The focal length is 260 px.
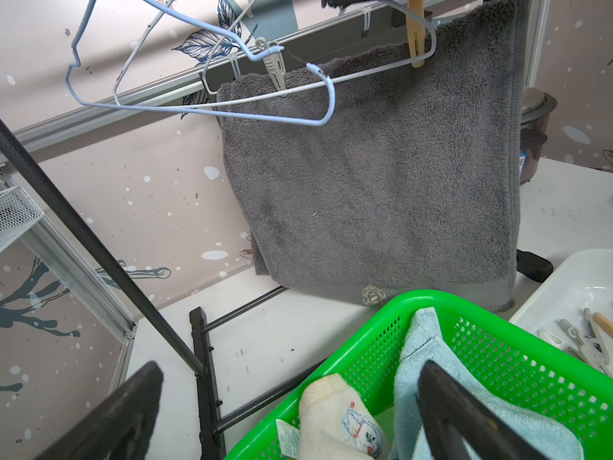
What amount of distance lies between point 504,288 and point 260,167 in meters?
0.390

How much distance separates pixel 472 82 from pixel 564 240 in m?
0.422

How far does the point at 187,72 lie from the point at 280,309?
45.8 centimetres

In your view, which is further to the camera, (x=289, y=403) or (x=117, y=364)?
(x=117, y=364)

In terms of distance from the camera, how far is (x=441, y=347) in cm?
33.6

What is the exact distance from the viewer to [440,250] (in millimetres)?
381

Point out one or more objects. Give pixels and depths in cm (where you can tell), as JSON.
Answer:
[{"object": "wooden clothespin", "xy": [415, 39], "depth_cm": 26.5}, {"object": "whitish plastic clothespin", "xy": [277, 68], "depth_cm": 30.8}, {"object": "blue hanger", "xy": [200, 112]}, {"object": "white hanger", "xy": [359, 75]}]

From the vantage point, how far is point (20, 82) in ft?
1.290

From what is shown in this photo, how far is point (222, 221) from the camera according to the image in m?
0.637

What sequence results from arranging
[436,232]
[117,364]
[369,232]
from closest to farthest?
[436,232]
[369,232]
[117,364]

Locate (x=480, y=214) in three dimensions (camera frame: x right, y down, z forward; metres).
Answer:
(0.218, -0.018, 0.343)

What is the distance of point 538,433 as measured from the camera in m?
0.242

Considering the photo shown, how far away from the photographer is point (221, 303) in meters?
0.589

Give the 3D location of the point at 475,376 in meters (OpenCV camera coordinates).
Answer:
(0.211, 0.173, 0.346)

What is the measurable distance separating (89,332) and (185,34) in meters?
0.614

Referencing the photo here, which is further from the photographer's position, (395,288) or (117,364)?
(117,364)

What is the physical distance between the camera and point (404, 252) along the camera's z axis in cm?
40.5

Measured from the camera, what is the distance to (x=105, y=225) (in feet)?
1.767
